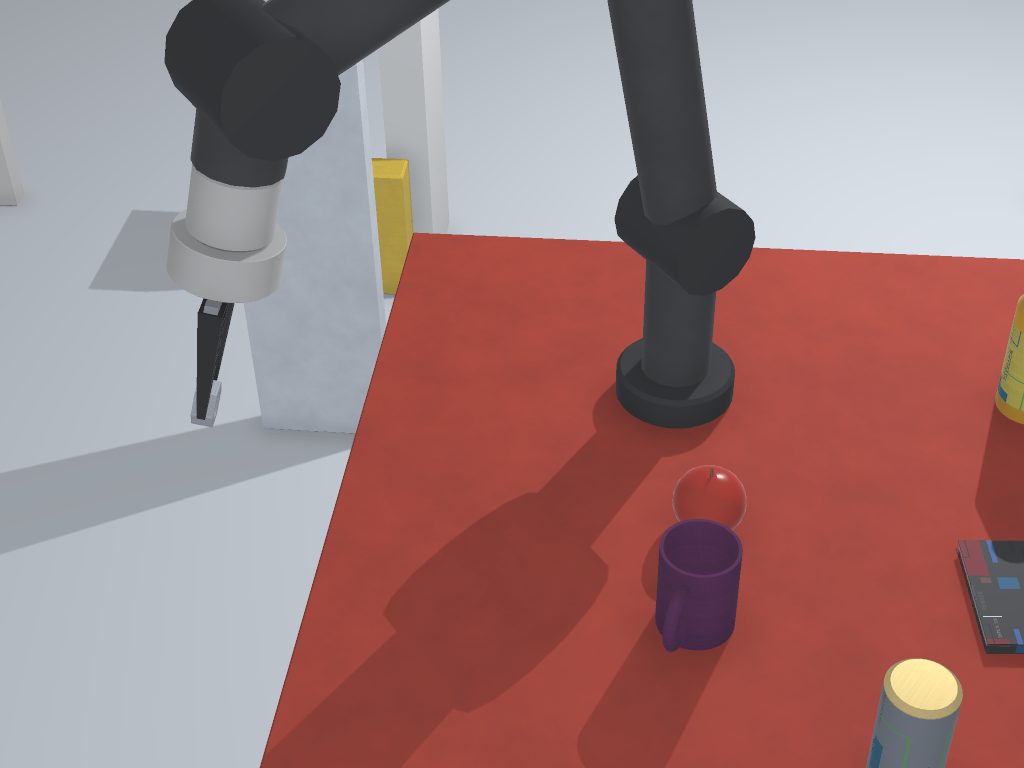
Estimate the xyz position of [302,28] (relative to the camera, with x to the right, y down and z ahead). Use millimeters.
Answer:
(-140, -237, 1019)

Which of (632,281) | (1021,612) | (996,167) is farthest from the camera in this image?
(996,167)

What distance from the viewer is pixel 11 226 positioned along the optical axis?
2.918 m

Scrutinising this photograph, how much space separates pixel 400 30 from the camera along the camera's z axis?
1.065 meters

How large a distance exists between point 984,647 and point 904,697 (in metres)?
0.238

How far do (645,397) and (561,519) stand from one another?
0.159 m

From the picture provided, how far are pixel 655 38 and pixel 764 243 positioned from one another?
1658 mm

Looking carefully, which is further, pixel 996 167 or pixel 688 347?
pixel 996 167

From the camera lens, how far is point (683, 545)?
1258mm

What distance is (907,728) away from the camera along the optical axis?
40.90 inches

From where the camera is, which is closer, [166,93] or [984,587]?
[984,587]

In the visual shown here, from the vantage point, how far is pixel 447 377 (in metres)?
1.533

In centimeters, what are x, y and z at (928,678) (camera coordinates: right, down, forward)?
(28.6, 20.2, 104.9)

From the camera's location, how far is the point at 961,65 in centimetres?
335.9

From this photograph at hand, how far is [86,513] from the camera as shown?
7.519 feet

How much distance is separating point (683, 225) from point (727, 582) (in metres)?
0.321

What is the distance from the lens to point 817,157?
306.3 cm

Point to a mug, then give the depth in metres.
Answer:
[696,597], 1.209 metres
